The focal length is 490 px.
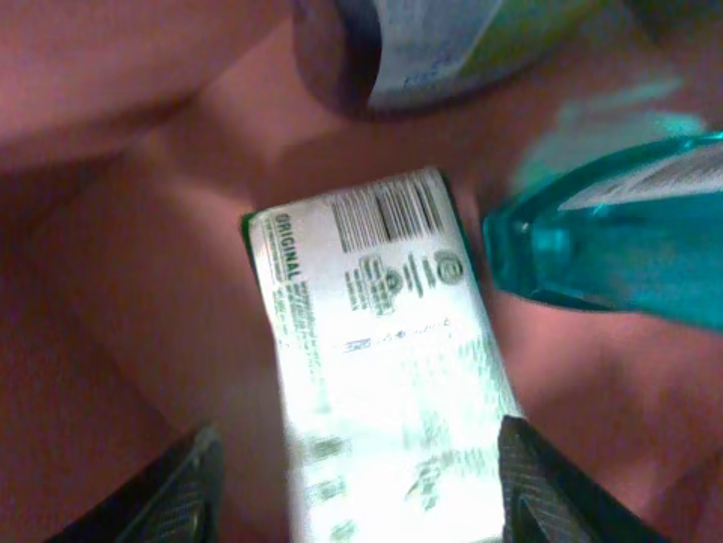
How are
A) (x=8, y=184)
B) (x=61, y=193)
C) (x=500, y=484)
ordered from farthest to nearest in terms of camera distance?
(x=61, y=193), (x=8, y=184), (x=500, y=484)

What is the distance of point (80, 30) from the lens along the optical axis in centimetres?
9.2

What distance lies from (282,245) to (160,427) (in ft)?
0.240

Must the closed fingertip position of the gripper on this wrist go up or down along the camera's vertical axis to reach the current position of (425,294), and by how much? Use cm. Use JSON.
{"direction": "up", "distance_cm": 2.8}

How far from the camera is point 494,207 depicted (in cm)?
14.9

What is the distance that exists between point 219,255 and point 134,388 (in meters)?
0.049

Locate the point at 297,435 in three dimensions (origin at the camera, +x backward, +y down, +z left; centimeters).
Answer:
(-13.0, 4.4, 1.7)

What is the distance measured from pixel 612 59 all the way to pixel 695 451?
0.124 meters

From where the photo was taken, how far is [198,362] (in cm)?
15.0

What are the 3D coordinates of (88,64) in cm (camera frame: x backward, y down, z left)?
(-10.2, -4.4, 5.9)

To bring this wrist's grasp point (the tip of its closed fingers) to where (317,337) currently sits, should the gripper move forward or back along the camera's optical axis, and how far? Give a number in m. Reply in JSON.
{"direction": "forward", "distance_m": 0.033}

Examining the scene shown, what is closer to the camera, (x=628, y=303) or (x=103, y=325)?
(x=628, y=303)

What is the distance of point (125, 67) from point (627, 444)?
17.8 cm

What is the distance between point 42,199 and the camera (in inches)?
5.33

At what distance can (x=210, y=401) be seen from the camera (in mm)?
151

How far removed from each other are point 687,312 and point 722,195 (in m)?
0.016

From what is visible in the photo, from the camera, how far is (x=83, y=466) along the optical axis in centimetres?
11.7

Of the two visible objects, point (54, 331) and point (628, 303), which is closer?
point (628, 303)

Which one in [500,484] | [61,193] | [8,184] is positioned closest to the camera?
[500,484]

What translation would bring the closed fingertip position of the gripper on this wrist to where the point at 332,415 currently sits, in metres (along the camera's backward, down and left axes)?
(-0.033, 0.003, 0.005)

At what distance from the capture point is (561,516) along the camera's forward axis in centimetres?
6.1

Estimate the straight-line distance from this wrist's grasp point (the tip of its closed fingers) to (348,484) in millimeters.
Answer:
40

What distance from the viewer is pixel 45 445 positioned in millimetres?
111

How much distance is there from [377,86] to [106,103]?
0.068m

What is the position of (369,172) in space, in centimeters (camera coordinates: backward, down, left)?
(-14.8, -3.0, -0.2)

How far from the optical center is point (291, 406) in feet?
0.426
